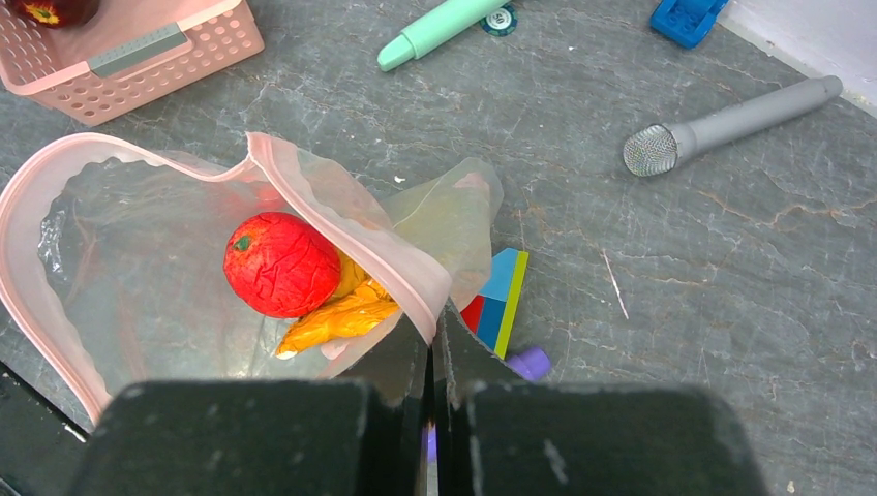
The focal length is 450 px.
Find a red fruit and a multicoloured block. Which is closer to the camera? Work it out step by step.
Red fruit: at (281, 268), depth ≈ 26.3 cm
Multicoloured block: at (488, 314), depth ≈ 38.4 cm
Compare the depths: 26.3 < 38.4
Answer: red fruit
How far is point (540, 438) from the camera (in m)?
0.032
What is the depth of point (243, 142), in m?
0.444
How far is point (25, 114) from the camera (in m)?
0.446
